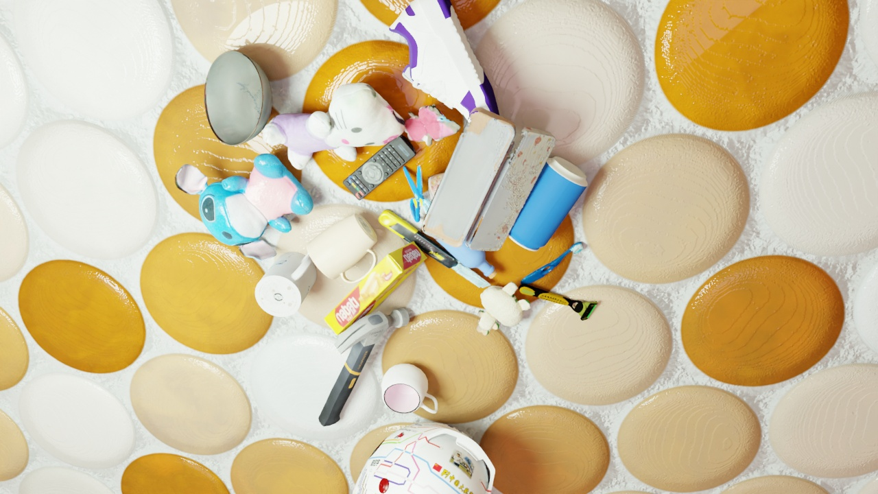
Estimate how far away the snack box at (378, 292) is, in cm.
111.4
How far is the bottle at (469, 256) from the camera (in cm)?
110.2
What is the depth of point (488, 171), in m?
0.935
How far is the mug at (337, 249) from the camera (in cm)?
110.3
